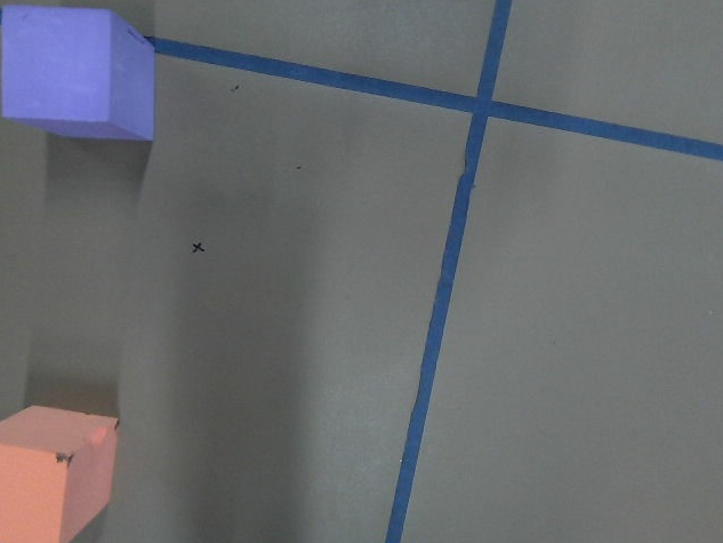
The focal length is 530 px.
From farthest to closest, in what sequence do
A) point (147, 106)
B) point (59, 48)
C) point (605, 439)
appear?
point (605, 439), point (147, 106), point (59, 48)

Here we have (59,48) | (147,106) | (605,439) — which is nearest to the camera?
(59,48)

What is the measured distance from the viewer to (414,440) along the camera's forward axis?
35.4 cm

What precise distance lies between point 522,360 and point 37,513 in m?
0.302

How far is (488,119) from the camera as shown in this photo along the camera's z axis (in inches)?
13.30

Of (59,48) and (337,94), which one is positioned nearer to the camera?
(59,48)

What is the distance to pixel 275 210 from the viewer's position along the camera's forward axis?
344mm

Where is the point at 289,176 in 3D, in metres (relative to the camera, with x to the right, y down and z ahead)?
(-0.047, -0.061, 0.342)

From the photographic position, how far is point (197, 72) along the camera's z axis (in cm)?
33.8

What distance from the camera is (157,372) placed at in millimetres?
353

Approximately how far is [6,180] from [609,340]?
16.09 inches

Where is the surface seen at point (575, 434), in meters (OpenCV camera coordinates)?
(0.143, 0.109, 0.353)

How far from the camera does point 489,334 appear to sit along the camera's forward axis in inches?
13.71

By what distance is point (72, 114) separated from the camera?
0.927 feet

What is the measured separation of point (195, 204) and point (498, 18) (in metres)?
0.227

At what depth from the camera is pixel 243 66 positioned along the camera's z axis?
1.107 ft

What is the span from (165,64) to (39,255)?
0.149m

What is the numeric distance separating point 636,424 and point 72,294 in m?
0.385

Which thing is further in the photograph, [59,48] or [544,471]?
[544,471]

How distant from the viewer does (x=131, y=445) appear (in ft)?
1.170

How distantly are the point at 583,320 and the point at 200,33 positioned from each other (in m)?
0.309

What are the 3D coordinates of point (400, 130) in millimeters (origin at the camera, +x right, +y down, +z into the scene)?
(25, -90, 339)
